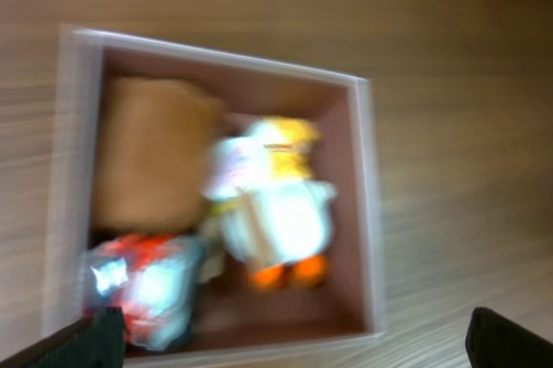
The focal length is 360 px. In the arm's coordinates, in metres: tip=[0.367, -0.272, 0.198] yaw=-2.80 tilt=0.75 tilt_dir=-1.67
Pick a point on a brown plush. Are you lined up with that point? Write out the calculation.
Brown plush: pixel (159, 132)
Spot straight below the gripper: (200, 289)
Error right in the image ≈ -0.040 m
Error up in the image ≈ 0.095 m
Image right, in the arm's axes = (cos(yaw), sin(yaw)) = (cos(-2.80), sin(-2.80)) = (-0.942, -0.335)
Image up, in the arm's axes = (-sin(yaw), cos(yaw)) = (0.335, -0.942)
Move = error right × image right + error up × image up = -0.040 × (-0.942, -0.335) + 0.095 × (0.335, -0.942) = (0.070, -0.076) m
New position = tip + move = (0.367, -0.272) + (0.070, -0.076) = (0.437, -0.348) m
Distance to move = √(0.070² + (-0.076)²) = 0.103 m
Lined up (within 0.02 m)? 0.103 ≥ 0.02, so no
